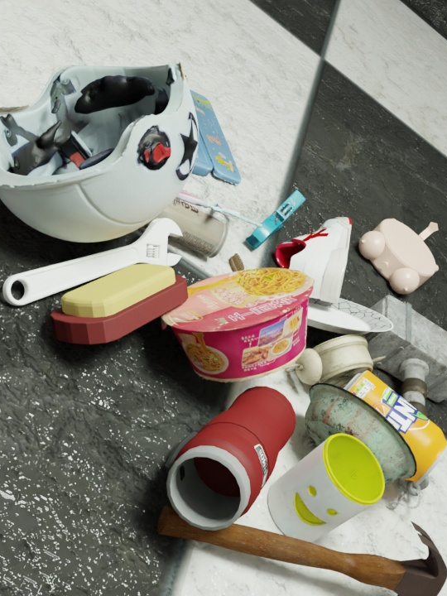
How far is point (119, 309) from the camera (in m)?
0.817
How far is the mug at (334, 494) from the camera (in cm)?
83.0
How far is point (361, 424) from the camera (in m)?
0.879
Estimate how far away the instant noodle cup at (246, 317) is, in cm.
88.3
